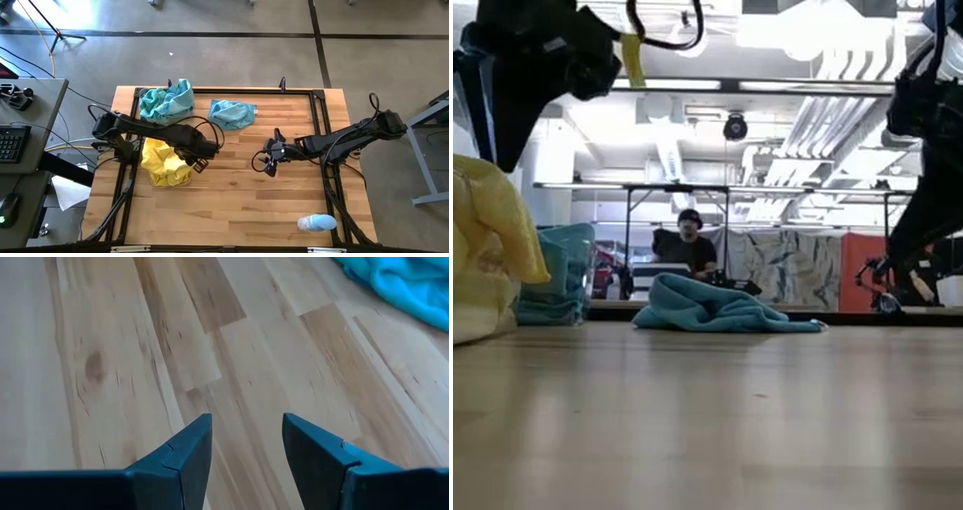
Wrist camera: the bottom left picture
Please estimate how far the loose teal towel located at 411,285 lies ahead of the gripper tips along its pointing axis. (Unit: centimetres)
Approximately 13.1 centimetres.
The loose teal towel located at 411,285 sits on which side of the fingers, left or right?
I'm going with right.
